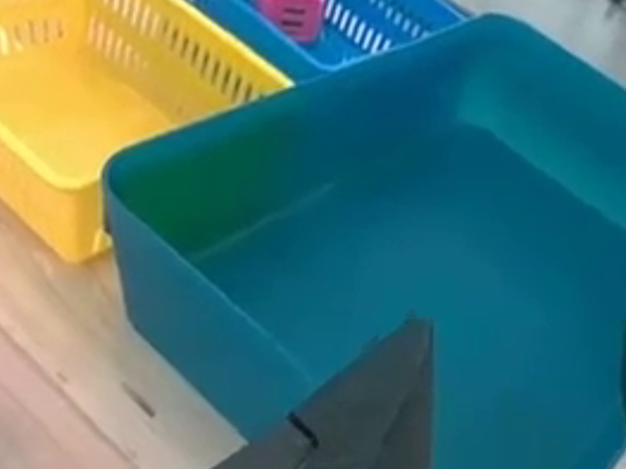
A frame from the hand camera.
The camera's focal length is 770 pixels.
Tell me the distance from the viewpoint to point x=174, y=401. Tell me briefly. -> 28.9cm, roughly.
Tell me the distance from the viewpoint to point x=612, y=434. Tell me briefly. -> 28.5cm, roughly.
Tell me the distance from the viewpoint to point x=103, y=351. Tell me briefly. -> 30.0cm, roughly.
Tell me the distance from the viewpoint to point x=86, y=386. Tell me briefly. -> 28.8cm, roughly.
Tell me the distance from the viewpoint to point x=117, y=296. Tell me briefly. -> 31.8cm, roughly.
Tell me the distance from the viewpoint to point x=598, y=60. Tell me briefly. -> 240.3cm, roughly.
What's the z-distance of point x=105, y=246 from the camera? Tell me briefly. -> Maybe 32.5cm.
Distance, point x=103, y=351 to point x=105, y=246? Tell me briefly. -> roughly 4.6cm
